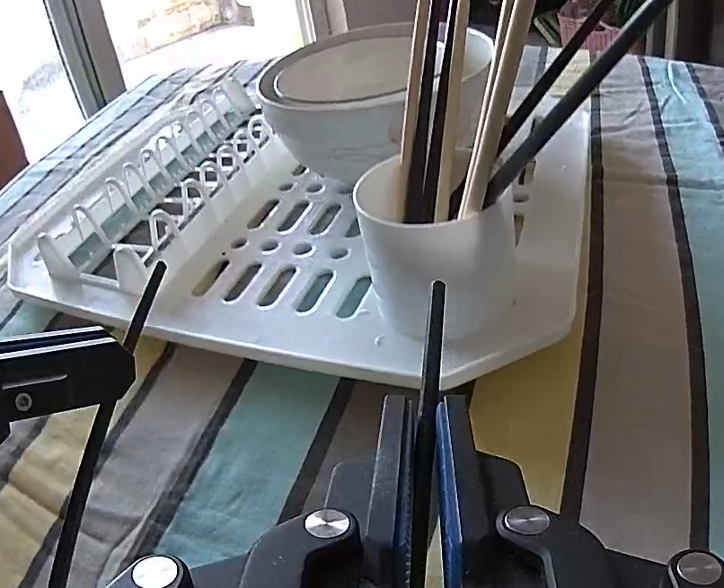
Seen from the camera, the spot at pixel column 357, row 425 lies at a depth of 22.9 cm.
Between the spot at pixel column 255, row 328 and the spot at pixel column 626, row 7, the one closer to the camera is the spot at pixel column 255, row 328.
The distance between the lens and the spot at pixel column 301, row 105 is 30.1 cm.
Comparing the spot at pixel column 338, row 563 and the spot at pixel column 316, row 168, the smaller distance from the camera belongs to the spot at pixel column 338, row 563.
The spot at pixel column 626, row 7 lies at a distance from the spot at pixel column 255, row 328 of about 124.1 cm.
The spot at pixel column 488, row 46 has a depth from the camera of 32.3 cm.
